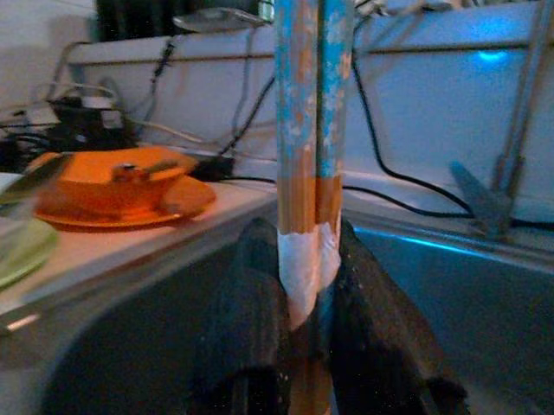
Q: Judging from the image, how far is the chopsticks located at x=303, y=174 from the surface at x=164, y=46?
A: 64 cm
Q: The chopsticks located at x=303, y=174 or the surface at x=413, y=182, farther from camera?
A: the surface at x=413, y=182
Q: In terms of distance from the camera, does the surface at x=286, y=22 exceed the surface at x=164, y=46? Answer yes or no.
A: no
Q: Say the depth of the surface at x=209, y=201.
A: 43 cm
